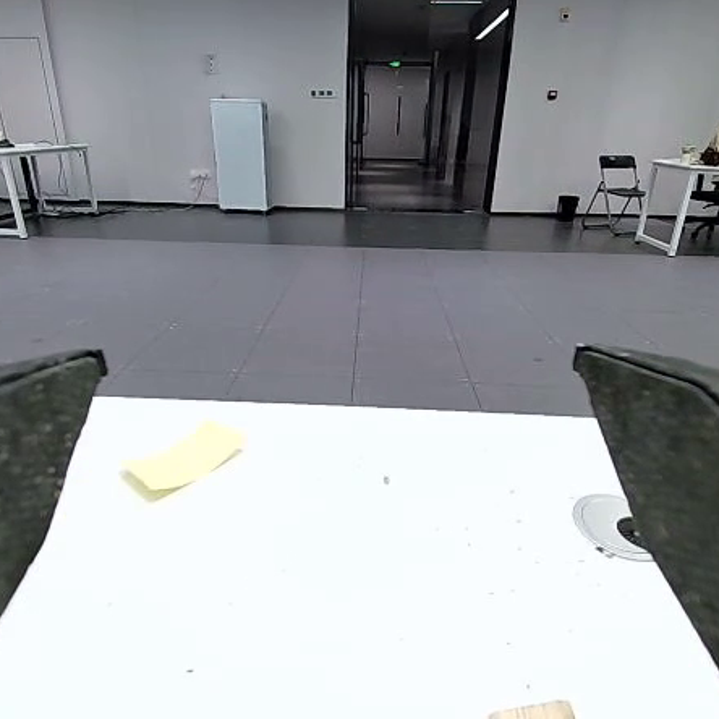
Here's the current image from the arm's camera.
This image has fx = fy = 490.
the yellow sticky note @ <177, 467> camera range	38.8 centimeters.
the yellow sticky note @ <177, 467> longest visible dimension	8.4 centimeters.
